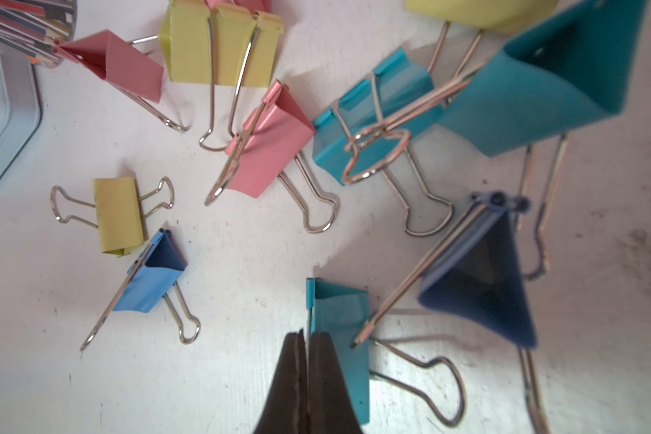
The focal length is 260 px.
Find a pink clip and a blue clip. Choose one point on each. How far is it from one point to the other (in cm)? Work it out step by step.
Pink clip: at (102, 52), depth ≈ 15.0 cm
Blue clip: at (154, 272), depth ≈ 16.5 cm
Difference in the image plane ≈ 12.3 cm
Depth difference = 16.5 − 15.0 = 1.5 cm
Total distance = √(difference in the image plane² + depth difference²) = √(12.3² + 1.5²) = 12.4 cm
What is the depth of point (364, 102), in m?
0.108
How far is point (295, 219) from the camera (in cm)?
13.9
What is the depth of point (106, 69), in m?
0.146
